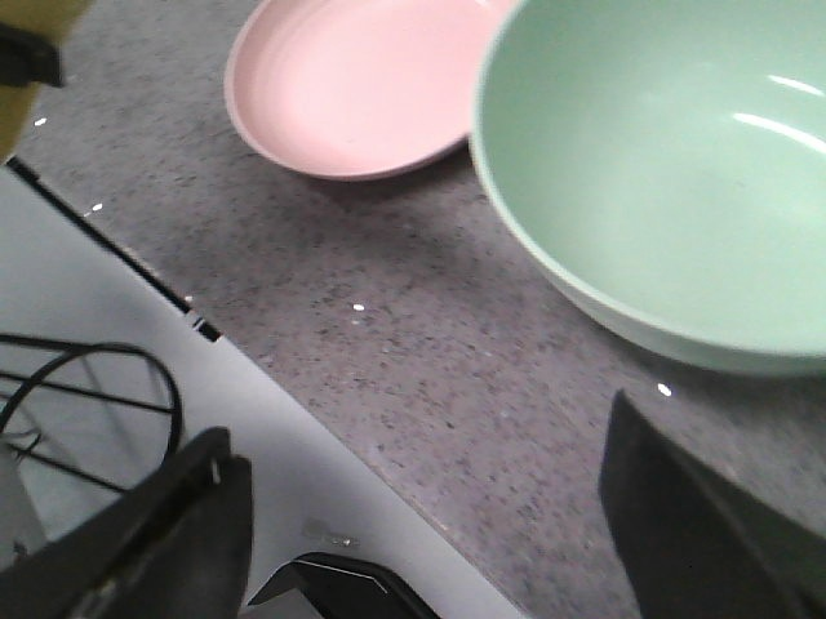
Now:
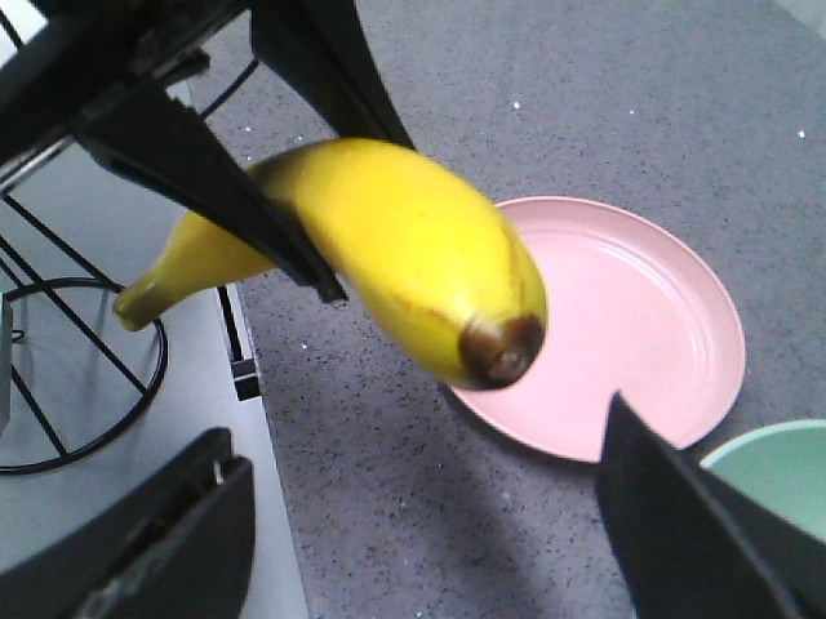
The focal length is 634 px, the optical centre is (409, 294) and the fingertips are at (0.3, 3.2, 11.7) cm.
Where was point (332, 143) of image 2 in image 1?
out of view
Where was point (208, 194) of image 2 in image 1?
out of view
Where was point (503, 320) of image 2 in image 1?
out of view
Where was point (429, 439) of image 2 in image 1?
[322, 228]
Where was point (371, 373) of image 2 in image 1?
[247, 213]
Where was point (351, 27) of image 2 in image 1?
out of view
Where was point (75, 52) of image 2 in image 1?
out of view
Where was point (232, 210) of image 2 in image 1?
out of view
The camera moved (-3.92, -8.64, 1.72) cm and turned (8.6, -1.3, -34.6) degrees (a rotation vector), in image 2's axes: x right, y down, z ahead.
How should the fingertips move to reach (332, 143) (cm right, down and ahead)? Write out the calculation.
In image 1: out of view, so can't triangulate
Estimated depth ≈ 18.8 cm
Right of the camera = (x - centre x) × depth / focal length = (332 - 409) × 18.8 / 634 = -2.3 cm
Down from the camera = (y - centre y) × depth / focal length = (143 - 294) × 18.8 / 634 = -4.5 cm
From the fingertips = (right, down, depth) - fingertips = (-2.3, -4.5, 18.8) - (0.3, 3.2, 11.7) = (-2.6, -7.7, 7.1) cm
If I closed now, would that point be between the fingertips? no
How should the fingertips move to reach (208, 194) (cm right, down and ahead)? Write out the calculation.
In image 1: out of view, so can't triangulate
Estimated depth ≈ 17.1 cm
Right of the camera = (x - centre x) × depth / focal length = (208 - 409) × 17.1 / 634 = -5.4 cm
Down from the camera = (y - centre y) × depth / focal length = (194 - 294) × 17.1 / 634 = -2.7 cm
From the fingertips = (right, down, depth) - fingertips = (-5.4, -2.7, 17.1) - (0.3, 3.2, 11.7) = (-5.7, -5.9, 5.4) cm
If I closed now, would that point be between the fingertips? no
